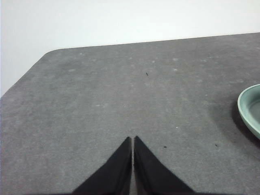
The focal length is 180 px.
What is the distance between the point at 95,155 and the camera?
0.26 metres

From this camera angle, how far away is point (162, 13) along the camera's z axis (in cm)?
65.3

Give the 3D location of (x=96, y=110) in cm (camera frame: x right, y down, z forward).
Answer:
(-7.0, 2.5, 35.3)

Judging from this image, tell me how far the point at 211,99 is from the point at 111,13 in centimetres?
47.2

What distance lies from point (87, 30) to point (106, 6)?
106 mm

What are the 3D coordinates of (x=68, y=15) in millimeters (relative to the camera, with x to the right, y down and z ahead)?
(-224, -287, 645)

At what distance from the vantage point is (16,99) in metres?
0.41

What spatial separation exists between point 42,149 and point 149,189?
25.7cm

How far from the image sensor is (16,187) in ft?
0.75

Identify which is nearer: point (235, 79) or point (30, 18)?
point (235, 79)

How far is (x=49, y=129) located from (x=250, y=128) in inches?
12.36

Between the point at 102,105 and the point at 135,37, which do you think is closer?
the point at 102,105

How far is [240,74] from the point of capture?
17.18 inches

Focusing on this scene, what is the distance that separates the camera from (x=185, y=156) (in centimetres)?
25.1

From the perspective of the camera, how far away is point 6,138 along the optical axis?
0.998ft

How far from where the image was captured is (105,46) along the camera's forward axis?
27.30 inches

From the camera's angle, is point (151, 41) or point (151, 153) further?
point (151, 41)

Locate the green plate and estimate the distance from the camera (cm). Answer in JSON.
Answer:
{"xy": [248, 109], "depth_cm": 30.7}
